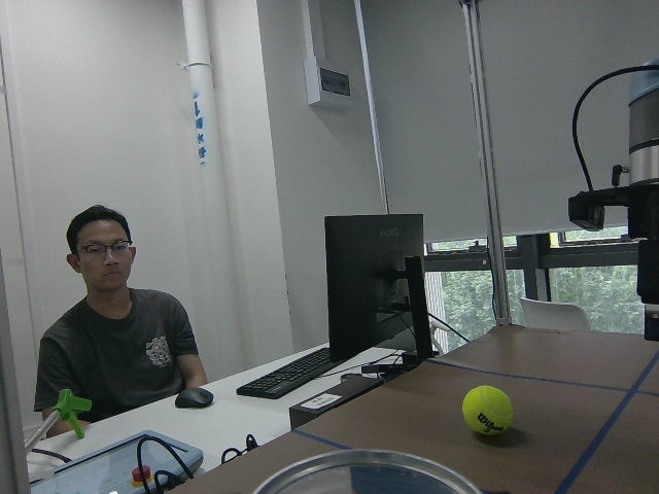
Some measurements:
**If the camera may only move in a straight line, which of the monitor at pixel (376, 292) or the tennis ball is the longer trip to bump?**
the monitor

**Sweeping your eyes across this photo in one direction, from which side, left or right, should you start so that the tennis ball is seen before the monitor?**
right

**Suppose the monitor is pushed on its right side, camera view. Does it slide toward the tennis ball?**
no

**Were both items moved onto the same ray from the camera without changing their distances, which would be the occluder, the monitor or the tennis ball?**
the tennis ball

